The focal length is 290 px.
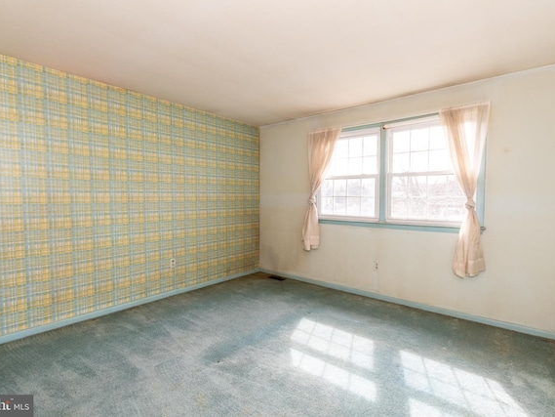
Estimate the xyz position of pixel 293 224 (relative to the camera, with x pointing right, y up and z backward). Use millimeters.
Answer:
(251, -250, -4562)

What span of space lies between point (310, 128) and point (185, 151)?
72.6 inches

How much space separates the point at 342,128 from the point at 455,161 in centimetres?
150

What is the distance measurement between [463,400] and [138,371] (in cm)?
224

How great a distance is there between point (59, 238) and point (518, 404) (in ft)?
12.9

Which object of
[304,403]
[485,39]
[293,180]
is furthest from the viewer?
[293,180]

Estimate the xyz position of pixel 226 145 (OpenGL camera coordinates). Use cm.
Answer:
(-79, 97, -446)

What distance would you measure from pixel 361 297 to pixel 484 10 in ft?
10.2

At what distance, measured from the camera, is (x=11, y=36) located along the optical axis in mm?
2182

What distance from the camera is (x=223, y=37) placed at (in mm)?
2179

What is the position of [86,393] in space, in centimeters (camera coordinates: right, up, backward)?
(-126, -121, -189)

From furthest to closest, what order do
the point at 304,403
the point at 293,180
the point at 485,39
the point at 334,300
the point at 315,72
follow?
the point at 293,180, the point at 334,300, the point at 315,72, the point at 485,39, the point at 304,403

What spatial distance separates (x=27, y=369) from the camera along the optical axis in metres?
2.13

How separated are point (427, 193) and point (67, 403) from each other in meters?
3.68

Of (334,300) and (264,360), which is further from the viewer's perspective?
(334,300)

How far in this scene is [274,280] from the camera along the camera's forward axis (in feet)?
14.6

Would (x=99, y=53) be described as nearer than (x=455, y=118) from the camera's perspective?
Yes

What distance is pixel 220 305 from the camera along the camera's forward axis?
3.46 m

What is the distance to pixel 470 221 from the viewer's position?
9.49 feet

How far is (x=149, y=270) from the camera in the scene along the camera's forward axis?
11.7ft

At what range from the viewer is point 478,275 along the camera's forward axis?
2956 mm

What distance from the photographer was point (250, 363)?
87.9 inches

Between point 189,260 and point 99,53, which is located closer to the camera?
point 99,53
